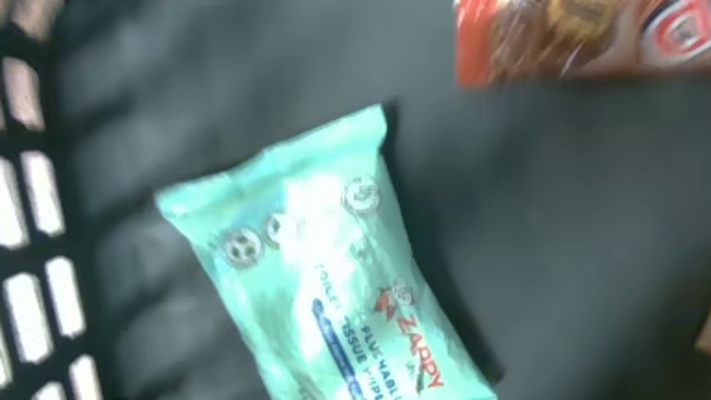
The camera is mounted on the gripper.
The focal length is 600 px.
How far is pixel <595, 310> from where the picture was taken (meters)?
About 0.254 m

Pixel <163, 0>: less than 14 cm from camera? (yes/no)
No

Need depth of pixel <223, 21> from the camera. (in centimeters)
About 23.1 cm

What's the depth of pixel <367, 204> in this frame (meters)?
About 0.220 m

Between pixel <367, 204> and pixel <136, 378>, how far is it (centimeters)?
About 11.2 cm

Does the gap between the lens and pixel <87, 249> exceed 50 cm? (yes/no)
No

